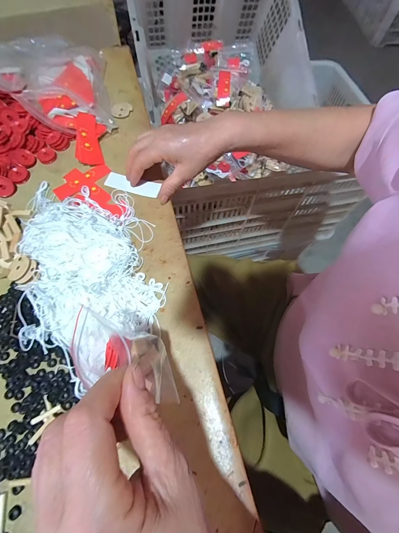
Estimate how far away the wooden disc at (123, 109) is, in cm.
43.2
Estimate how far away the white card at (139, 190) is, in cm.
37.8
